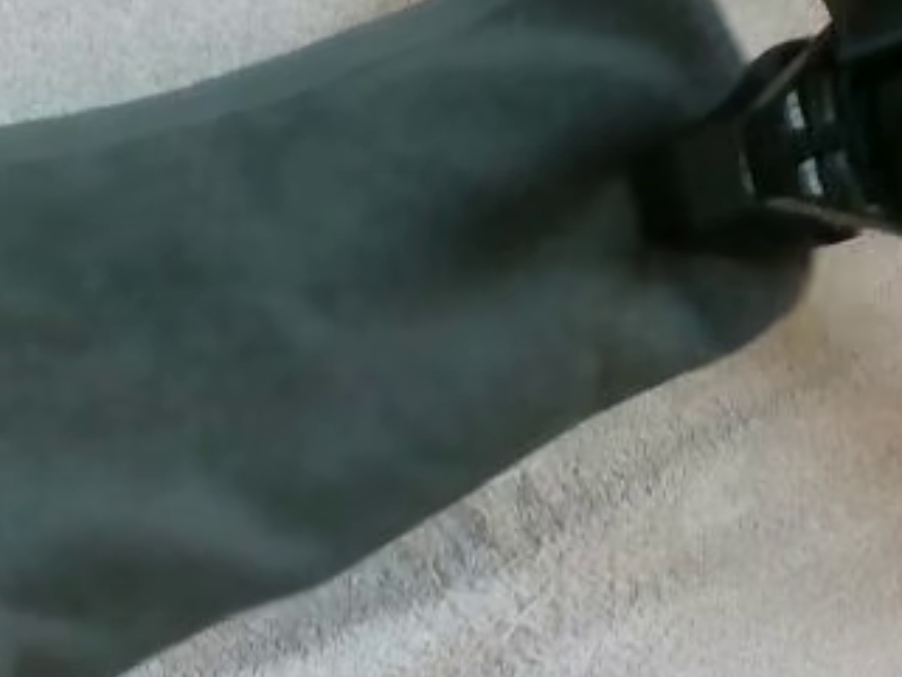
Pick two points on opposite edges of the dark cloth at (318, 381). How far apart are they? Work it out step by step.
Real span ≈ 15.0 cm
Edge pixels: (217, 78), (374, 548)
Apparent span = √((374 - 217)² + (548 - 78)²) = 496 px
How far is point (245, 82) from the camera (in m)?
0.52
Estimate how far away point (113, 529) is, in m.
0.44
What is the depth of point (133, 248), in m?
0.47
